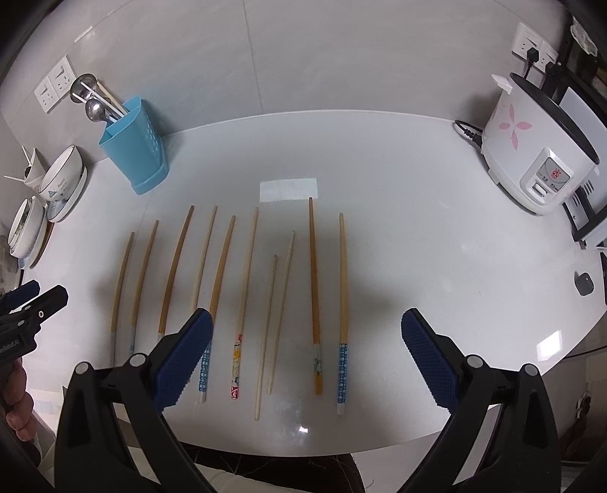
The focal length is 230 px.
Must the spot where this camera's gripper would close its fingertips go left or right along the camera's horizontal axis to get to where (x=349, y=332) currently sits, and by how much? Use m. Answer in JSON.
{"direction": "right", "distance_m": 0.047}

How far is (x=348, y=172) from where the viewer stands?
0.371 metres

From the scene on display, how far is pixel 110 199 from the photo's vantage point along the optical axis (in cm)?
38.5

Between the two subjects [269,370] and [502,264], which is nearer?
[269,370]

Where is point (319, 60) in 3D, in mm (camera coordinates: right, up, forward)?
(20, 354, 335)

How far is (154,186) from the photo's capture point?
0.380 m

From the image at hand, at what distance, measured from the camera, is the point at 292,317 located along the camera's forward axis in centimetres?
27.4

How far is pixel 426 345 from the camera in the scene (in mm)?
84

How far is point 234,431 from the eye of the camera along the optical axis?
209mm

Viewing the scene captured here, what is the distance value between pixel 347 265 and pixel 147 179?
0.395 m

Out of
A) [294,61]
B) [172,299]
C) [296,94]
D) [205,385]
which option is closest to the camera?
[205,385]

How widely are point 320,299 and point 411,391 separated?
0.546ft

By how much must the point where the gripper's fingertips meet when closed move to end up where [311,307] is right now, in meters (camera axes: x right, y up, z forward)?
(0.002, -0.036, 0.149)

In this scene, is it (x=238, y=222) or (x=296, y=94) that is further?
(x=296, y=94)

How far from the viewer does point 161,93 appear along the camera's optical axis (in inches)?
13.35

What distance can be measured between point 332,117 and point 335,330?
418 millimetres

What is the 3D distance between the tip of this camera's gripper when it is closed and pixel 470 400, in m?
0.096

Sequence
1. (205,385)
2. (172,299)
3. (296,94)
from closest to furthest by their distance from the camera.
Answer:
(205,385)
(172,299)
(296,94)

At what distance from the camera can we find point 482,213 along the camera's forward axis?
13.01 inches

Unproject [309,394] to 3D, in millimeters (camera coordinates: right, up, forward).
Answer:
(1, -170, 232)

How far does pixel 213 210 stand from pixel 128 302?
0.211 metres

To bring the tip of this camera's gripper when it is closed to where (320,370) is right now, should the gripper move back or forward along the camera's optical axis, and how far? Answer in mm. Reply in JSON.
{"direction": "forward", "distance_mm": 114}

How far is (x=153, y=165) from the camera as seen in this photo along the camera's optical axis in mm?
341

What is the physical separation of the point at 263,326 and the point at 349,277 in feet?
0.411

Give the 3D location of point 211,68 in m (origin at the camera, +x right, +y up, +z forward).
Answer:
(-0.188, 0.346, 0.321)

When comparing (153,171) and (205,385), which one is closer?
(205,385)

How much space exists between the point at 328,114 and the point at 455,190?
30.5 centimetres
